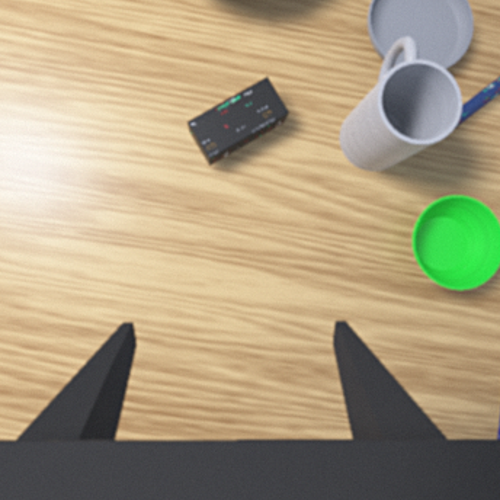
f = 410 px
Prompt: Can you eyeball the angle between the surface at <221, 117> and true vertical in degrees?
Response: 90

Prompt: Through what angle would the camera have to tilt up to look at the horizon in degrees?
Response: 85

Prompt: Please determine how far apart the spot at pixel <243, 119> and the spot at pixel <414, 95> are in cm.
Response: 15

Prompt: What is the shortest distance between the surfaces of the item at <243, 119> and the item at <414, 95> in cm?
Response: 6

